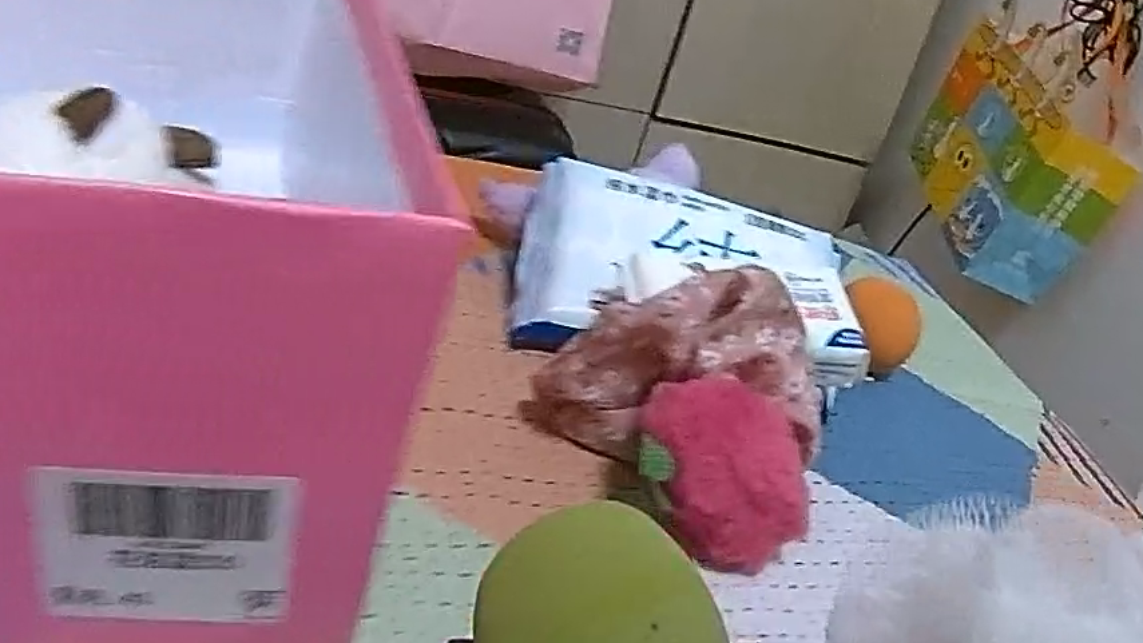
Seen through the front of a slide of this image, which side holds the orange ball at (901, 322), right or left? Right
Would rotating the camera to the right push the orange ball at (901, 322) further from the centre of view? No
If a depth map placed the orange ball at (901, 322) at the distance where the pink plush ball at (737, 492) really is, would the mapped distance for the orange ball at (901, 322) be too high or too low? Too low
